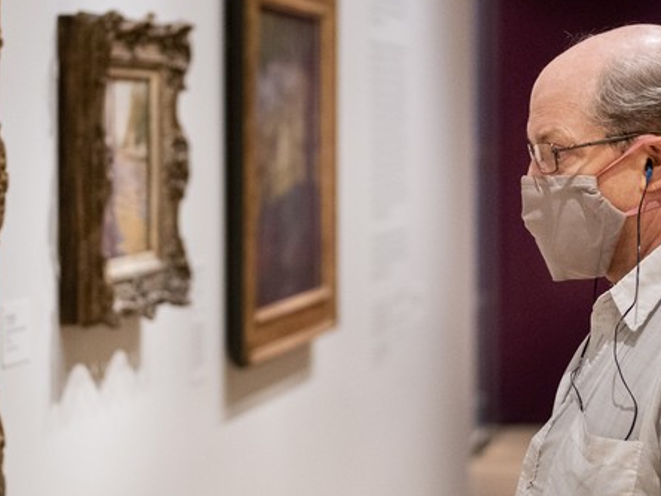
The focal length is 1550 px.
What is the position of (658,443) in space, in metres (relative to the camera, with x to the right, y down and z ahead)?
(0.46, 0.27, 2.20)

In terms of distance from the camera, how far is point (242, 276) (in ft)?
14.4

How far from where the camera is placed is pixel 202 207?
167 inches

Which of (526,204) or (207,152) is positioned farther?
(207,152)

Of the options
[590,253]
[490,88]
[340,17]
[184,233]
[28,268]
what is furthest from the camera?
[490,88]

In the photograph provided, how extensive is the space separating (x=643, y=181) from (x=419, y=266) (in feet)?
13.7

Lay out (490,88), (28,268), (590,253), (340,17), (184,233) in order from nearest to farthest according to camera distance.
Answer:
(590,253) → (28,268) → (184,233) → (340,17) → (490,88)

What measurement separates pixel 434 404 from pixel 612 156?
4535 mm

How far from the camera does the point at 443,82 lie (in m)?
6.90

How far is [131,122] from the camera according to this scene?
3.68m

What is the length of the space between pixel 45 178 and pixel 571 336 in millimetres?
1241

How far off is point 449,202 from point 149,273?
11.3ft

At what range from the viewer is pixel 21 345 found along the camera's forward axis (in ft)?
10.7

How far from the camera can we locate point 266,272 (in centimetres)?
459

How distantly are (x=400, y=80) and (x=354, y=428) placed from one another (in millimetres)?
1441

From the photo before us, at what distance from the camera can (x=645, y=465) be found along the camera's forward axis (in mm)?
2209

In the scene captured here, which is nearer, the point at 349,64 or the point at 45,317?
the point at 45,317

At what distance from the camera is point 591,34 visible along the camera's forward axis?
2538 mm

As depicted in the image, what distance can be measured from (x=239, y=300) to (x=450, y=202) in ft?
9.21

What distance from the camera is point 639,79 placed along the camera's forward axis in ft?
7.62

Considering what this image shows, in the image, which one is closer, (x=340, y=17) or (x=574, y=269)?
(x=574, y=269)

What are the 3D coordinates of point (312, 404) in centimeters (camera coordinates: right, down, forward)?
(-6, 52, 515)

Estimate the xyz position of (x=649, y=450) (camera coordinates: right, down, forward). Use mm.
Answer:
(449, 285, 2205)
